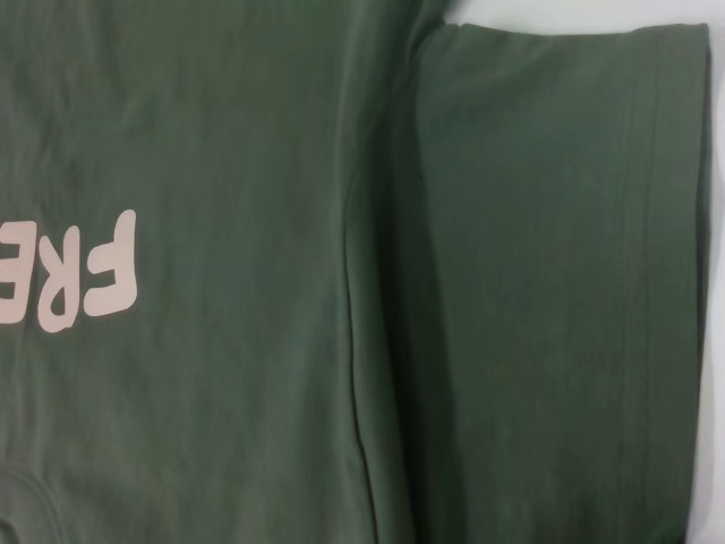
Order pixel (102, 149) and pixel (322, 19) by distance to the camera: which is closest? Pixel (322, 19)
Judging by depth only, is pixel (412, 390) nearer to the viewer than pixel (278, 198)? Yep
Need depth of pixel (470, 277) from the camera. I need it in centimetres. About 23.3 cm
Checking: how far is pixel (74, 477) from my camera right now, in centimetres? About 31.1 cm
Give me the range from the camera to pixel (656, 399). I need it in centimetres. About 19.9 cm
